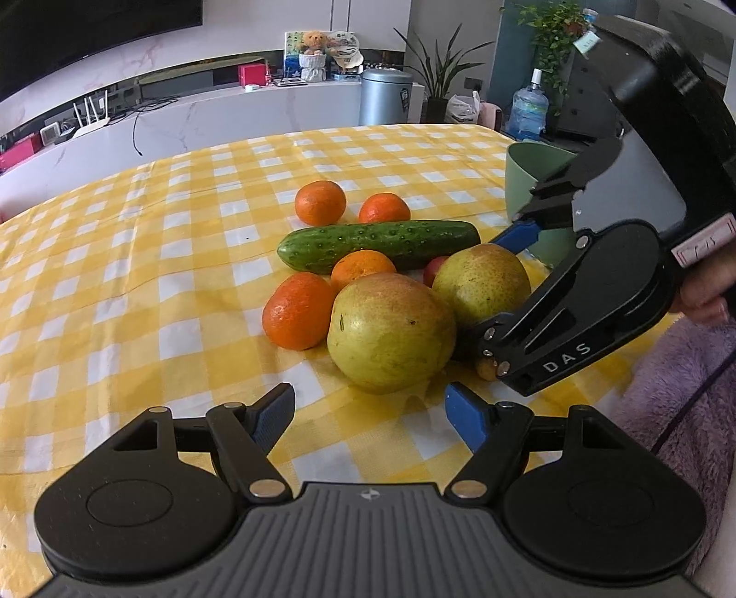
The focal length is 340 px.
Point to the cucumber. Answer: [377, 244]
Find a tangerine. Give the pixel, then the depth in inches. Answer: [299, 311], 7.6in
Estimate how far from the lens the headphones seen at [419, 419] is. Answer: not in this picture
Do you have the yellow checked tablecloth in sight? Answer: yes
